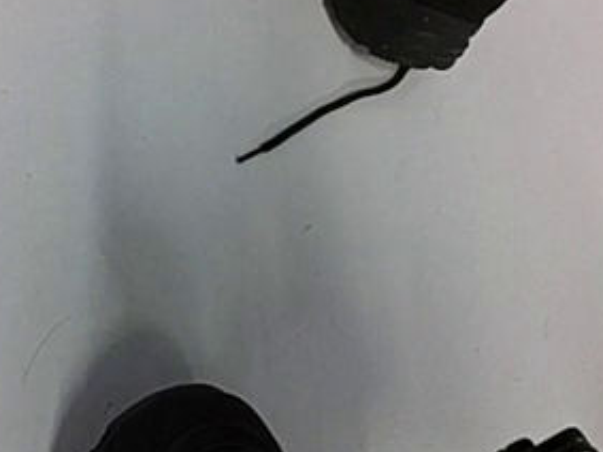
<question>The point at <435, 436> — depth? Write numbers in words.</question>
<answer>thirty-eight centimetres</answer>
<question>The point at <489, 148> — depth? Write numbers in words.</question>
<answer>forty-nine centimetres</answer>
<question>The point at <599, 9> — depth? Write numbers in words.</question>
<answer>seventy centimetres</answer>
